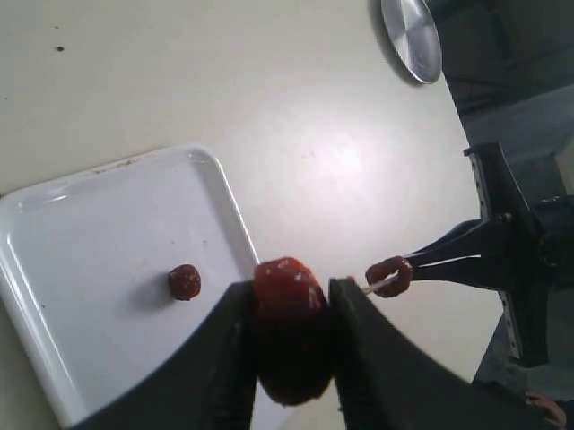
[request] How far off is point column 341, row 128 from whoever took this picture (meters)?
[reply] 0.580 meters
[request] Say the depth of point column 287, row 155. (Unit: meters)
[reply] 0.492 meters
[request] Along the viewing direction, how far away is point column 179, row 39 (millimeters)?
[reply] 416 millimeters
